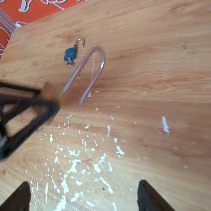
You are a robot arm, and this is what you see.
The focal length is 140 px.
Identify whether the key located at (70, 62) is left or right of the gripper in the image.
Left
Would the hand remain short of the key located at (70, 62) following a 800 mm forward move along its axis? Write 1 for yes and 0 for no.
0
